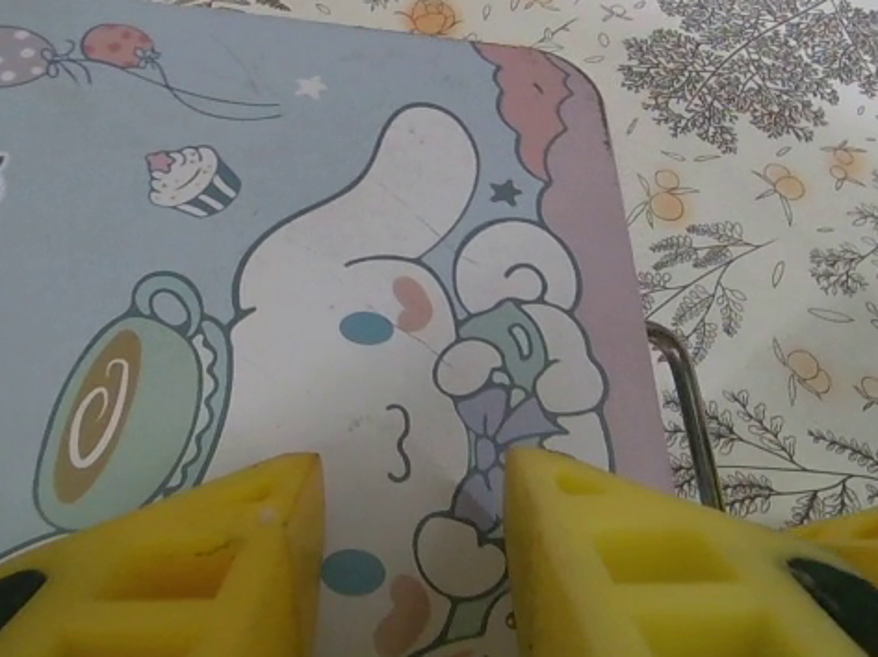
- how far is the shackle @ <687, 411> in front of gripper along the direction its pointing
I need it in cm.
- 7.7 cm
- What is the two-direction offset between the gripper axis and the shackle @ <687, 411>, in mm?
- 72 mm right / 53 mm down
